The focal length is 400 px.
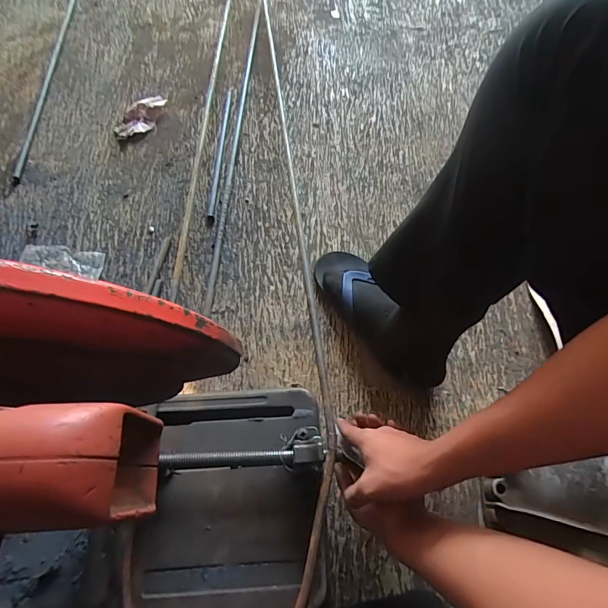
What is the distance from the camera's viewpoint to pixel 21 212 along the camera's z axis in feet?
2.41

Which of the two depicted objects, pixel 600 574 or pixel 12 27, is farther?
pixel 12 27

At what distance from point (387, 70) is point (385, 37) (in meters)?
0.12

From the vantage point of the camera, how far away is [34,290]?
0.589 ft

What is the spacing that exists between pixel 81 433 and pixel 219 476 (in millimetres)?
422

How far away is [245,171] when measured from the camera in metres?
0.80

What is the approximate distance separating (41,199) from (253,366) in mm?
526

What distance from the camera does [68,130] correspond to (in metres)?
0.82

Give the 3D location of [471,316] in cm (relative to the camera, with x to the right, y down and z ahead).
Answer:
(20.3, 1.5, 48.3)

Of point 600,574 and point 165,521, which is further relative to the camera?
point 165,521

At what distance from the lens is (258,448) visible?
19.94 inches

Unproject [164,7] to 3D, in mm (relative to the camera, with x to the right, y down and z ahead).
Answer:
(-350, -746, 999)

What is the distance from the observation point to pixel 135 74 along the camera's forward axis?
88.9cm

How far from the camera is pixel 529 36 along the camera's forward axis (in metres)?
0.28

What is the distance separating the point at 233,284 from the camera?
68.6cm

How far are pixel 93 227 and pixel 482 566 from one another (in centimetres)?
75.1

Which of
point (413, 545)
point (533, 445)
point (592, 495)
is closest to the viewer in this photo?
point (533, 445)

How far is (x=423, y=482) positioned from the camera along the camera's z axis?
1.204 ft

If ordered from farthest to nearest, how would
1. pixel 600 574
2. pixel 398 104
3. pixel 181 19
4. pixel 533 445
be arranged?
1. pixel 181 19
2. pixel 398 104
3. pixel 533 445
4. pixel 600 574

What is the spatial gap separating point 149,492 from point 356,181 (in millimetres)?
737

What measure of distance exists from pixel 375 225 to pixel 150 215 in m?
0.42

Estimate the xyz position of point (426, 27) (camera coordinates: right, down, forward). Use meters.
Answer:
(0.315, -0.710, 1.019)
